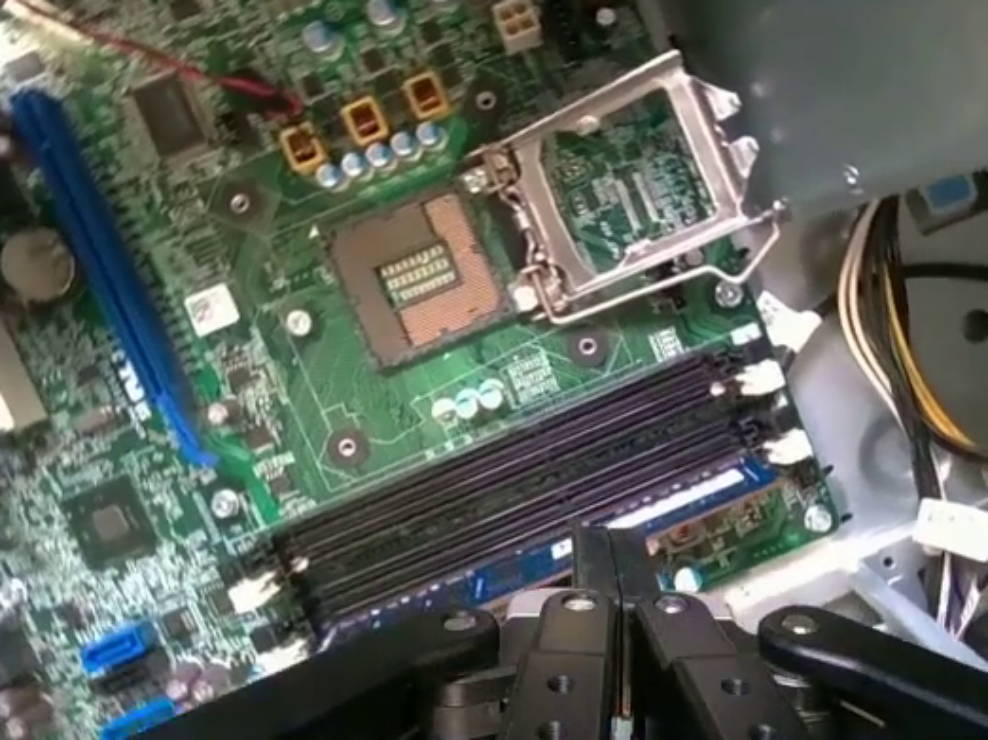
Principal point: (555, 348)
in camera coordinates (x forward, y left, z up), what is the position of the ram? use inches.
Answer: (7.6, -1.2, -1.7)
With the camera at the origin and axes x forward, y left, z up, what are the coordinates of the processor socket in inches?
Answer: (8.3, 1.5, 0.8)
